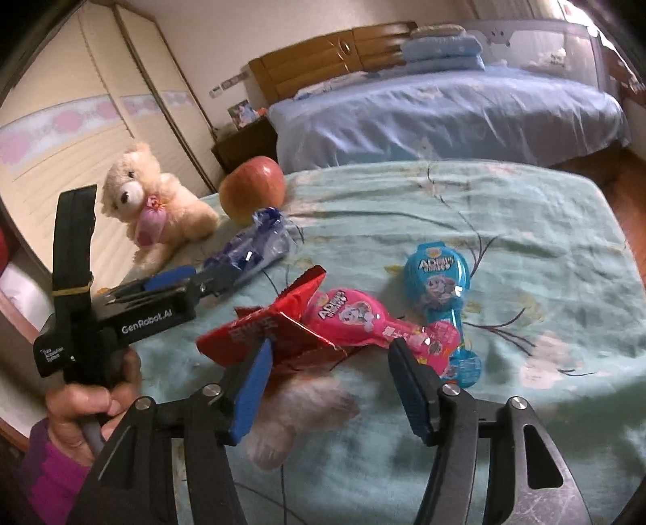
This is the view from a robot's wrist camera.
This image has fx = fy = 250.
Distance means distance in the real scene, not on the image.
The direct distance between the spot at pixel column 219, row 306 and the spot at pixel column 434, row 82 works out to 627 mm.
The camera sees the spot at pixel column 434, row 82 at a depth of 408 mm.
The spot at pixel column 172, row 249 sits 371 mm from the camera.
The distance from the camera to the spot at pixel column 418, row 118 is 363 mm.
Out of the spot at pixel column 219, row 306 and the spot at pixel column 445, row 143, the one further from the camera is the spot at pixel column 445, row 143.
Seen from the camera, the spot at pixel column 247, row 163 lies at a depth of 273 mm.
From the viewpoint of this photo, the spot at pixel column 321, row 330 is 152 mm away.
